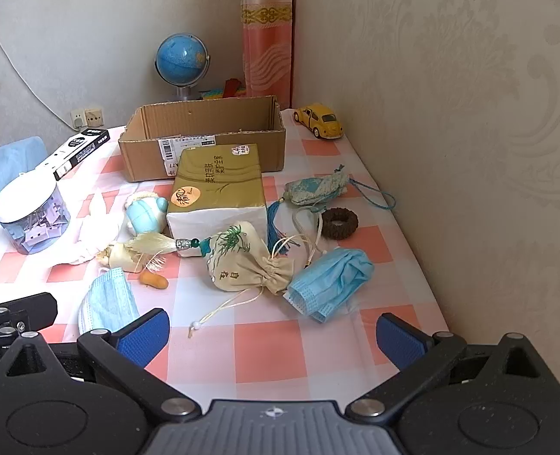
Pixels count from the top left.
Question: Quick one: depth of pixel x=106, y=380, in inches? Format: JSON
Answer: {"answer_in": 2.6}

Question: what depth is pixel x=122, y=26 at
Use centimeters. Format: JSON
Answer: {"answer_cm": 105.4}

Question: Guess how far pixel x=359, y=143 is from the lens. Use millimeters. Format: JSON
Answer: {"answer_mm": 494}

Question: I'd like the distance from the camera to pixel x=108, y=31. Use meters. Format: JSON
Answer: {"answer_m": 1.050}

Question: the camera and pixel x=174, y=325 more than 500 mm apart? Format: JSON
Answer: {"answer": false}

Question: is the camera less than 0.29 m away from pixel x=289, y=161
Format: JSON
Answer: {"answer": false}

